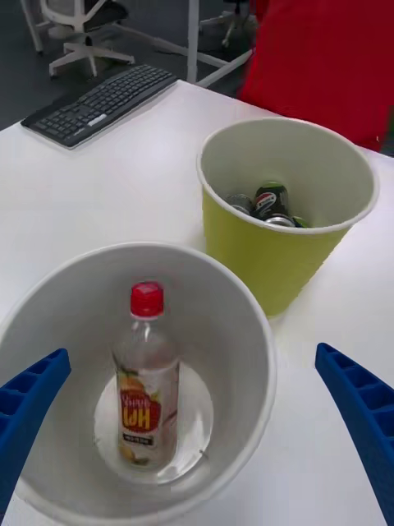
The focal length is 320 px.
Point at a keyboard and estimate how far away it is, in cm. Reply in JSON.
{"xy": [98, 103], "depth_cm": 80.3}
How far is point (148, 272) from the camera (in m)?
0.325
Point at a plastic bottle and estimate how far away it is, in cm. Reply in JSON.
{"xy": [146, 385], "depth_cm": 28.7}
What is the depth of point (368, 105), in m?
0.695
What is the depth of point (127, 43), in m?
2.770
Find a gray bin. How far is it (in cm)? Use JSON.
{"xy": [245, 328], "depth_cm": 29.1}
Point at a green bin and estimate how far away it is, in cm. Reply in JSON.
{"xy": [271, 256], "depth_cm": 35.2}
